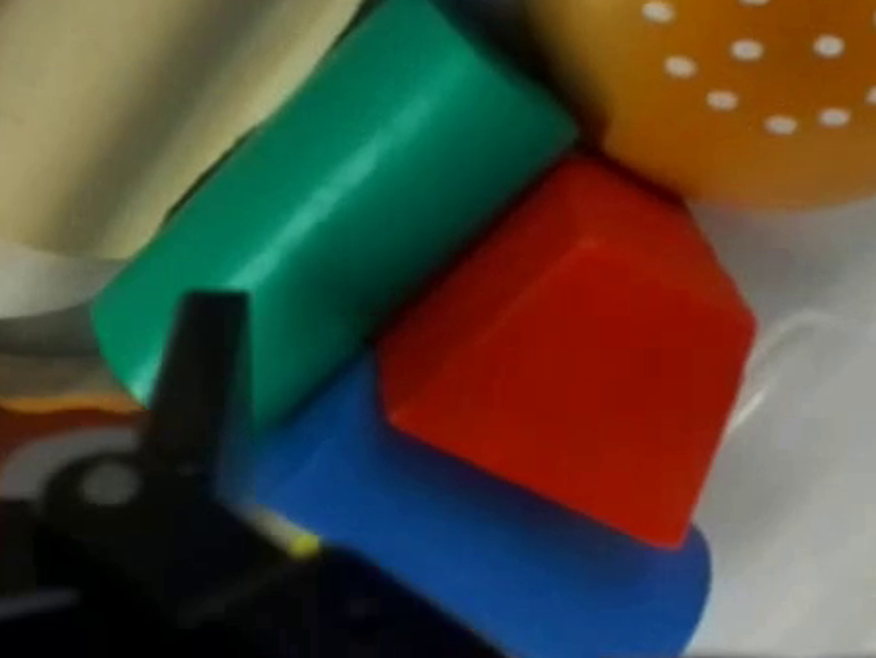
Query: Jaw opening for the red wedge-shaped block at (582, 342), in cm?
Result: About 3.7 centimetres
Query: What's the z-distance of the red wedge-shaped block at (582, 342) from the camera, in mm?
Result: About 164 millimetres
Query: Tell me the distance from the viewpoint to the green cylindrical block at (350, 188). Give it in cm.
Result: About 16.7 centimetres
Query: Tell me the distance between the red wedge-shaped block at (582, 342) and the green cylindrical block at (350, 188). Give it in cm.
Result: About 3.2 centimetres
